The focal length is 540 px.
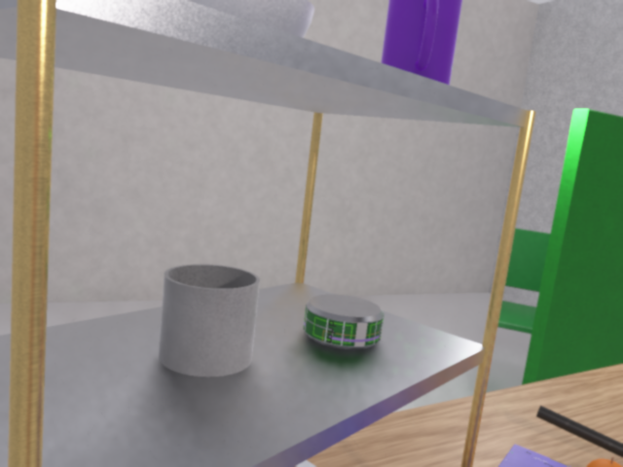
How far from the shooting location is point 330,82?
0.35 m

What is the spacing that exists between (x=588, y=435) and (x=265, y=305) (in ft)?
2.05

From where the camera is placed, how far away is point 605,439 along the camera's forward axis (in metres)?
0.90

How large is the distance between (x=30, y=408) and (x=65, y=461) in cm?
13.0

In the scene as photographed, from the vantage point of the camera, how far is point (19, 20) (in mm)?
194

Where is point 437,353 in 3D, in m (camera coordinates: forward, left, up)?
(0.573, -0.133, -0.127)

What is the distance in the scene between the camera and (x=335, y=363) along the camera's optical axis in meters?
0.52

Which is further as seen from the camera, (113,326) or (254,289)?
(113,326)

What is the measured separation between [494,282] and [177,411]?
0.37 metres

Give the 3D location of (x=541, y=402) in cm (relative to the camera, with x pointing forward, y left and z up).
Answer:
(113.8, -48.2, -35.4)

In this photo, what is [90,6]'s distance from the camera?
213 mm

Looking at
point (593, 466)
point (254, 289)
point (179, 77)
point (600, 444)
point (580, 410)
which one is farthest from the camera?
point (580, 410)

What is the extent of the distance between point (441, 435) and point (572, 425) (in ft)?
0.72

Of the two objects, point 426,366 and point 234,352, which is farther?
point 426,366

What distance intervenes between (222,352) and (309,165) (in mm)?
369

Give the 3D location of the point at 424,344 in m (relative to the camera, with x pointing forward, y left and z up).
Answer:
(0.594, -0.124, -0.122)

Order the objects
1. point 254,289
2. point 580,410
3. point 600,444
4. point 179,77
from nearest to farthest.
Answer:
point 179,77 < point 254,289 < point 600,444 < point 580,410

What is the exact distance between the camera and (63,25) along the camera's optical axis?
24.4cm

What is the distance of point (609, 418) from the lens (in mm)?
1097

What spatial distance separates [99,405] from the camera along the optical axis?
0.39m

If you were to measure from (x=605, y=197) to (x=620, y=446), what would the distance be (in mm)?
1335

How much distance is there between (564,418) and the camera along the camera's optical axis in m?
0.93
